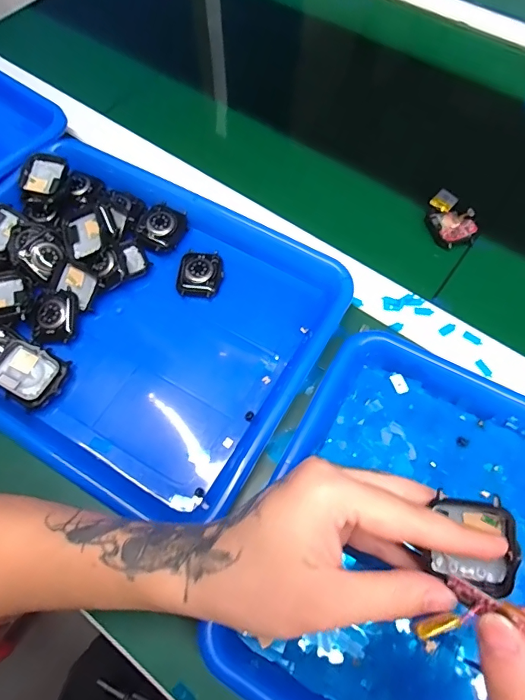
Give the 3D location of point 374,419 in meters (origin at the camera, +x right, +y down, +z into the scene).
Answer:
(0.085, 0.053, 0.333)

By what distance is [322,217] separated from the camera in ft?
3.667

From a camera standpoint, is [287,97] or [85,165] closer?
[85,165]

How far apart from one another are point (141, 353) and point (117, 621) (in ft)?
0.615

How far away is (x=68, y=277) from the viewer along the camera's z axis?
1.231ft

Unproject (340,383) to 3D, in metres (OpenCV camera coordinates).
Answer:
(0.058, 0.025, 0.326)

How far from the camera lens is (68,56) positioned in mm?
677

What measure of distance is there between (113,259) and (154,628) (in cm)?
27.8

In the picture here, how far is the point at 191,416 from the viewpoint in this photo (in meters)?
0.333

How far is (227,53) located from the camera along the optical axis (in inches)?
33.44

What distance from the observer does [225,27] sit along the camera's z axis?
81.5cm

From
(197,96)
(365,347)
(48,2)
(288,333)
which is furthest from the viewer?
(197,96)

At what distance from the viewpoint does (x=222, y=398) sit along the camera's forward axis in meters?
0.341

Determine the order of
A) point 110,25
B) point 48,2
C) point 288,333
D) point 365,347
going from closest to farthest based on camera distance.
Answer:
point 365,347 → point 288,333 → point 48,2 → point 110,25

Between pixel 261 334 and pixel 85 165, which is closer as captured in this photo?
pixel 261 334

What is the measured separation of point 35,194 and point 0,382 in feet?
0.602

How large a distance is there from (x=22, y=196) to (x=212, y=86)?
2.035ft

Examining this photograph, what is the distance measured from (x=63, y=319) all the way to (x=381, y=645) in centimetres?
32.4

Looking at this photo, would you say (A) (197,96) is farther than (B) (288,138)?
No

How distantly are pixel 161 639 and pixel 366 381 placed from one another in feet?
0.735

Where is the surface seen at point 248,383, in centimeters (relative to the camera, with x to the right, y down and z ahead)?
(-1.1, 2.7, 34.7)

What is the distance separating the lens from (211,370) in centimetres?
35.1

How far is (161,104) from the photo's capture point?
0.853m
